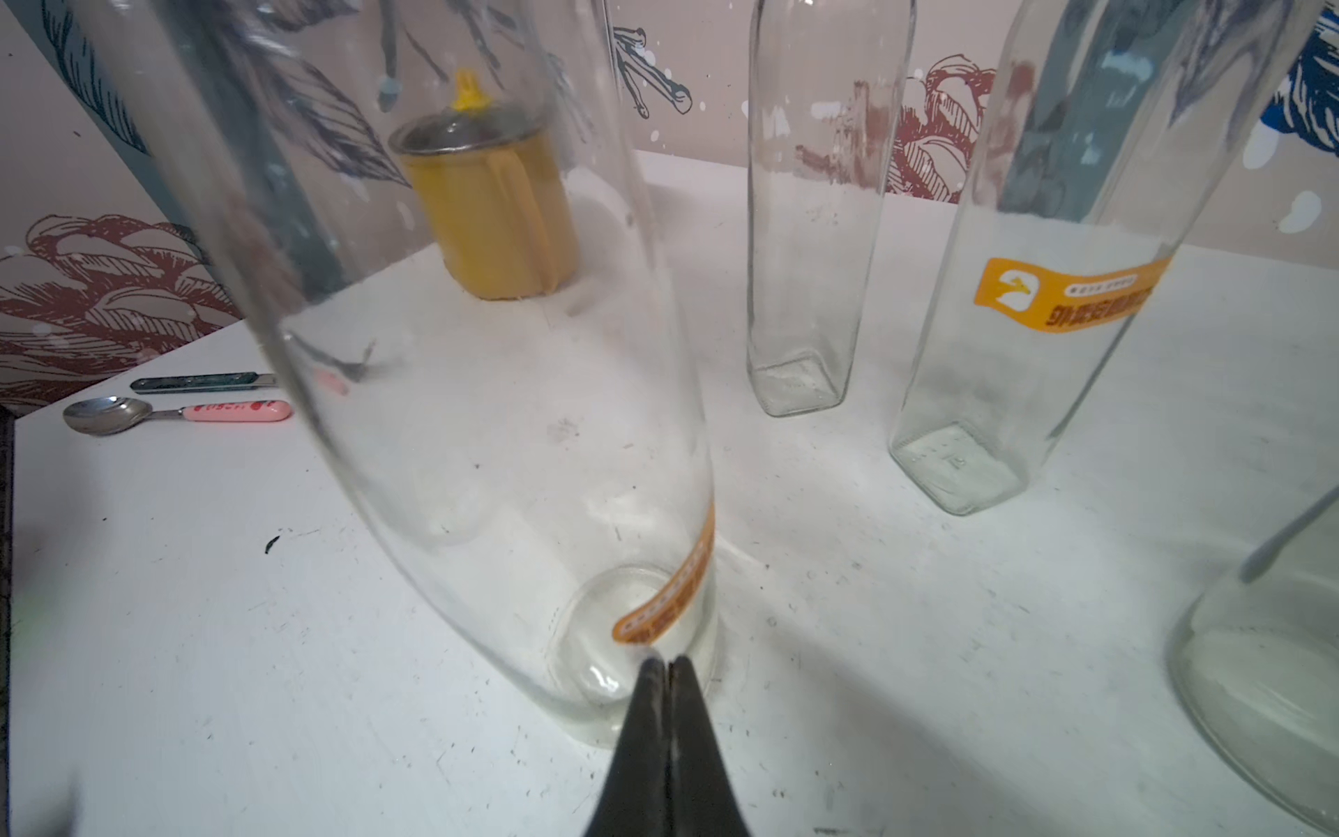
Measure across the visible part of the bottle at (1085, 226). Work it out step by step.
Real size ≈ 7.0 cm
Edges: (973, 160), (1163, 272)
Size in pixels = sqrt((1163 - 973)^2 + (272 - 160)^2) = 221 px
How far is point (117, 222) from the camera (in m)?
0.428
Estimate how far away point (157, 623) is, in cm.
24.0
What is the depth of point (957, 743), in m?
0.170
